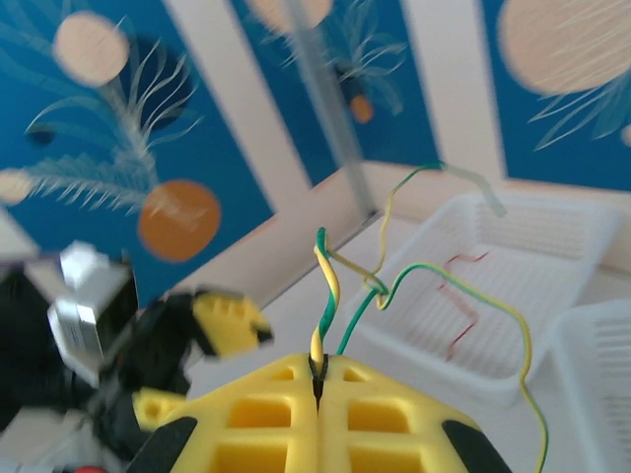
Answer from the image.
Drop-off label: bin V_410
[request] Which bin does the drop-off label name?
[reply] Bin V_410
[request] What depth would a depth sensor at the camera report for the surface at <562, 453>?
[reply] about 415 millimetres
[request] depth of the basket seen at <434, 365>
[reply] about 444 millimetres
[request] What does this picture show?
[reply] A yellow gripper holds a twisted green and yellow wire near white plastic baskets, with another robot arm on the left and blue patterned panels behind.
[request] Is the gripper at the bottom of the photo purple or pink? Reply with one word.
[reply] Yellow
